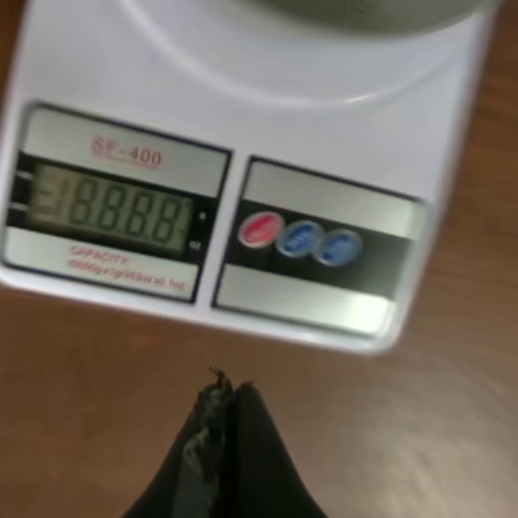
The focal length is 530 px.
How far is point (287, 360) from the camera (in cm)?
21.1
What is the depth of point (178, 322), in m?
0.202
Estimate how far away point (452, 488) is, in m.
0.229
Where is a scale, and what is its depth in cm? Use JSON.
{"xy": [230, 140], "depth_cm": 17.7}
